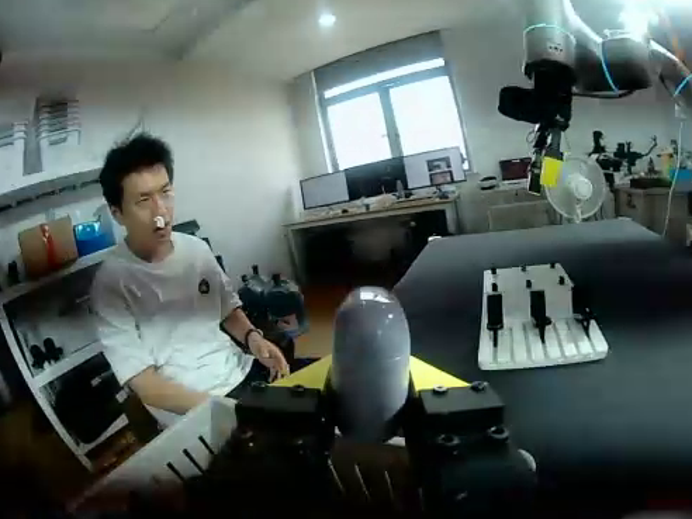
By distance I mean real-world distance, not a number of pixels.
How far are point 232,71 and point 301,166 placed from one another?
1.451 meters

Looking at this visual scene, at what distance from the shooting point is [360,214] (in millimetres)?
2484

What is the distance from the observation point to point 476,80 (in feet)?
7.994

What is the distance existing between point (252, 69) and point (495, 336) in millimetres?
3457

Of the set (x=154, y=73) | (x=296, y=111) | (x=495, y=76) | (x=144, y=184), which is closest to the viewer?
(x=144, y=184)

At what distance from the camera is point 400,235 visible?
3214 millimetres

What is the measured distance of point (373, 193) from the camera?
2956 mm

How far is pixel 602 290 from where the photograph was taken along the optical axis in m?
0.331

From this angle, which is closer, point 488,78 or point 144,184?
point 144,184

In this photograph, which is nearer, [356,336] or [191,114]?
[356,336]

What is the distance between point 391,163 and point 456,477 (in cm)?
297.5

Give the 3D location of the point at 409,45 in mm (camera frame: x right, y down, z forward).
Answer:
(668, -2365, 2599)

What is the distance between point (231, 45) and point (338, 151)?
6.059 ft

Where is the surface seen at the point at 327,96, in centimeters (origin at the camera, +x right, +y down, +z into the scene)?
(-27.0, -205.0, 333.2)

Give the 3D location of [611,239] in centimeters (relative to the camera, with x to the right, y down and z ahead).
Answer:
(63.6, -4.0, 50.0)

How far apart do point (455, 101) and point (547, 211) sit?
4.974 ft

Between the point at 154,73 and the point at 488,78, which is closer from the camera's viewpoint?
the point at 154,73

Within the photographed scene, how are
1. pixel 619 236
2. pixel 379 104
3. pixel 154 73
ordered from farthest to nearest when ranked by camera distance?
1. pixel 379 104
2. pixel 154 73
3. pixel 619 236

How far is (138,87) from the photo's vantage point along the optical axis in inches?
64.67

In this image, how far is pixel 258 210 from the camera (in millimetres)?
2856

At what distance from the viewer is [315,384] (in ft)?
0.307

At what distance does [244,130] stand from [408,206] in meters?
1.823

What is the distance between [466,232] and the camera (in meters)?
2.782
